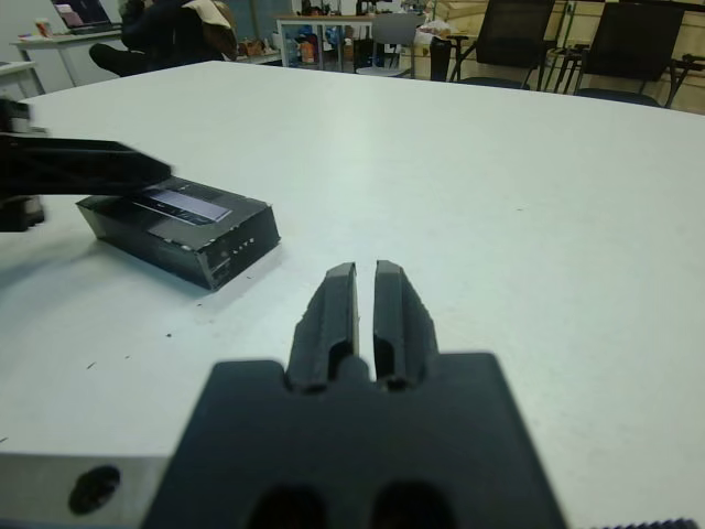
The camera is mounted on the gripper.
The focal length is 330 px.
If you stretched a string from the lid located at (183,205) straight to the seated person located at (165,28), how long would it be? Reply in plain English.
My estimate is 2.208 m.
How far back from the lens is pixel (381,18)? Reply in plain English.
Pixel (381,18) sits about 2.307 m away.
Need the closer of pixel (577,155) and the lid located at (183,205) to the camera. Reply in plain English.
The lid located at (183,205) sits closer.
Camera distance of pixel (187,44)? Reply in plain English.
Pixel (187,44) sits about 1.783 m away.
